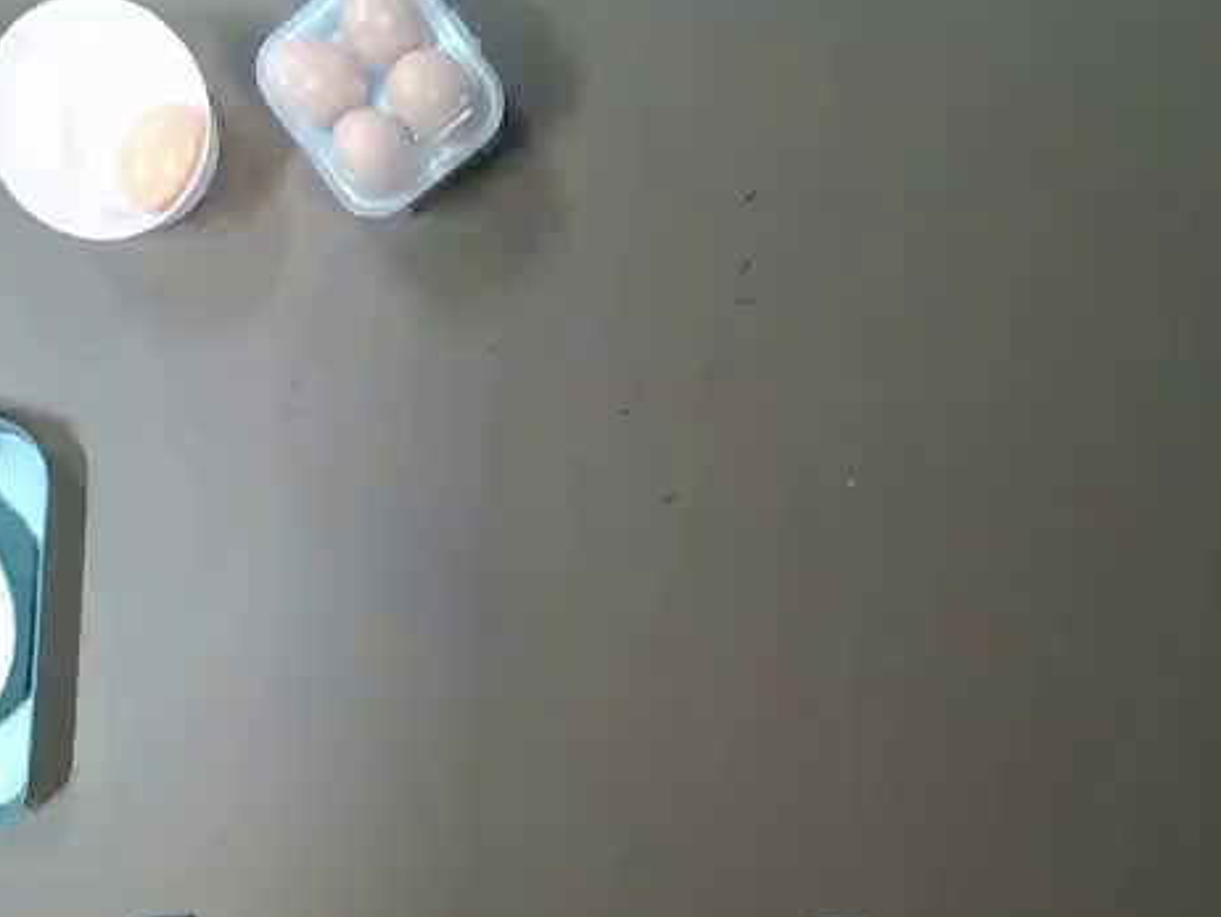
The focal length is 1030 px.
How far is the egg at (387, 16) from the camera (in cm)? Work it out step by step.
Real size: about 3.7 cm
Opposite edges: (348, 39), (414, 1)
Apparent size = sqrt((414 - 348)^2 + (39 - 1)^2) = 76 px
Distance from the camera = focal length * real size / apparent size = 1030 * 3.7 / 76 = 50.1 cm
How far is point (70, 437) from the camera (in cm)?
58.9
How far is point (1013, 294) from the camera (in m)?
0.567
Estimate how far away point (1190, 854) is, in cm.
61.8
